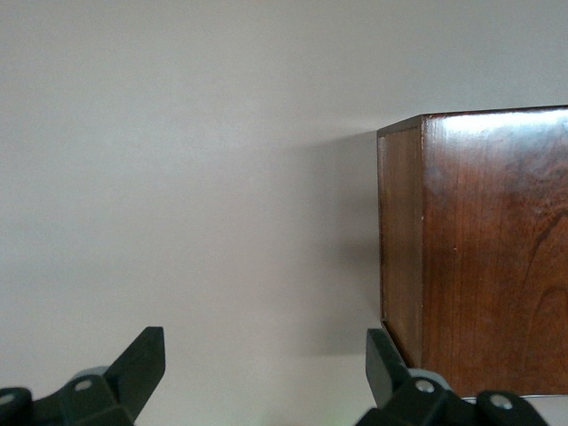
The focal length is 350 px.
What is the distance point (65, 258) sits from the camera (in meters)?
0.63

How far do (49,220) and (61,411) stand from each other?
645 mm

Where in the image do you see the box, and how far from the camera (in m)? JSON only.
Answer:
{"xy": [479, 249], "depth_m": 0.389}

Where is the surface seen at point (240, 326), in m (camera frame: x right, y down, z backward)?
(-0.085, 0.204, -0.641)

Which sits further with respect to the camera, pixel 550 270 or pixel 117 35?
pixel 117 35

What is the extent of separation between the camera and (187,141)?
0.59m

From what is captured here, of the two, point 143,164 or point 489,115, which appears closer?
point 489,115

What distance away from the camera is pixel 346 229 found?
1.986 ft

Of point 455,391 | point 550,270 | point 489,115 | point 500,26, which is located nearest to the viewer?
point 489,115

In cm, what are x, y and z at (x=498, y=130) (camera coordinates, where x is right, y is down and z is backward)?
(22.8, -9.3, -36.8)

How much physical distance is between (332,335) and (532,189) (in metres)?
0.41

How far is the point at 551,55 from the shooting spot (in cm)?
55.3

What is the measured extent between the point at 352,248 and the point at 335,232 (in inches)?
1.65

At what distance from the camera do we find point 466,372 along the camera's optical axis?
0.41 meters

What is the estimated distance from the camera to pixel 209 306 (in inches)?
25.06

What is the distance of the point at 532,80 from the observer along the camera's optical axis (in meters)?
0.56

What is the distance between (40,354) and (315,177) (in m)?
0.63

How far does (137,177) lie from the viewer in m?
0.60
